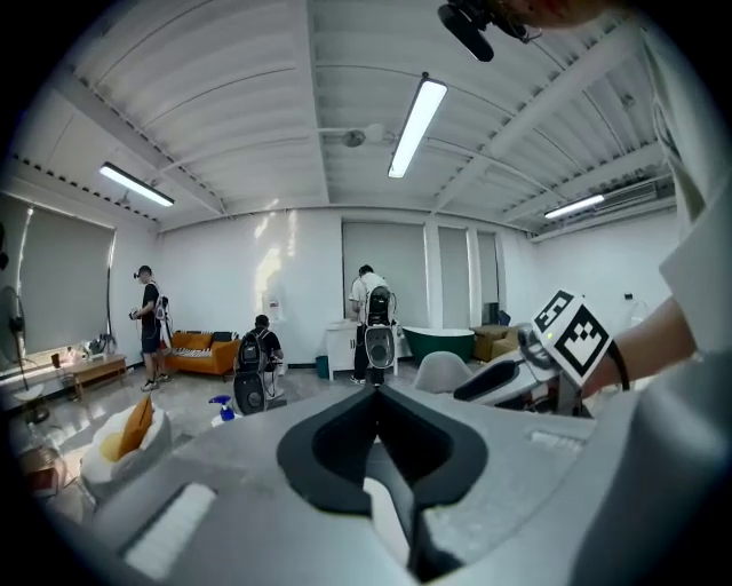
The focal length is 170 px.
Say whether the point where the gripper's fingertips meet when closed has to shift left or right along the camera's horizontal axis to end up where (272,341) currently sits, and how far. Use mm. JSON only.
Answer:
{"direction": "left", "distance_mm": 1098}

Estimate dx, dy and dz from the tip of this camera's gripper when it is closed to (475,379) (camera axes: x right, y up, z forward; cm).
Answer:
(15.4, -7.5, 11.4)

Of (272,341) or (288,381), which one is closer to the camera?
(272,341)

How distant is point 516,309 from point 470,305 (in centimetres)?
121.3

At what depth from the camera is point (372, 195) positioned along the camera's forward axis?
99.71 inches

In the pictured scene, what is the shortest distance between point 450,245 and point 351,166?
2.175 m

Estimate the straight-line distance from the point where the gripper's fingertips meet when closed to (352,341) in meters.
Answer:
2.210

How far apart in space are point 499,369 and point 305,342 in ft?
9.061

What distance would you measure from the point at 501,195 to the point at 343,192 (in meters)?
2.618

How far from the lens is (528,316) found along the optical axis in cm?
310.5

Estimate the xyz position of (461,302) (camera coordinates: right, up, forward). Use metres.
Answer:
(1.744, -0.139, 3.037)

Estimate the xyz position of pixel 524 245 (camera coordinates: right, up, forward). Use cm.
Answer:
(357.3, 115.1, 310.4)

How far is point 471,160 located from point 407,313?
2434mm

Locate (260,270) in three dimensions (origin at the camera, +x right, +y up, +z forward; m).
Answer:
(-1.747, 0.397, 2.490)

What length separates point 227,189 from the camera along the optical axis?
188.2cm

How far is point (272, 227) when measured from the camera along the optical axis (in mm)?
2509

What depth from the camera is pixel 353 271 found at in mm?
2812

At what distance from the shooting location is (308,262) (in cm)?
261.3

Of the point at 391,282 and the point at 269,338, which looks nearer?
the point at 269,338

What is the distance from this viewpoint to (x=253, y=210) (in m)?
2.325

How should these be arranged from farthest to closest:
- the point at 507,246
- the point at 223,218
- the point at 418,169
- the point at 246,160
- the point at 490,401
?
the point at 507,246
the point at 223,218
the point at 418,169
the point at 246,160
the point at 490,401

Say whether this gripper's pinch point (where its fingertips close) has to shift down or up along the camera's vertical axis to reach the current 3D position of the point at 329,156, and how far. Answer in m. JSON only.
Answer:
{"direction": "up", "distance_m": 1.676}

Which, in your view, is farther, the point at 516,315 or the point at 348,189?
the point at 516,315

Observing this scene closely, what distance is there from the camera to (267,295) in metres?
2.353

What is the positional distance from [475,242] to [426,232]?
105.0 centimetres

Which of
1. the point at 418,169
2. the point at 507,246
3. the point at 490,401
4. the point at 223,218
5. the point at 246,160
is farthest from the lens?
the point at 507,246

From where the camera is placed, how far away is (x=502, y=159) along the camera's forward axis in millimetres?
1475
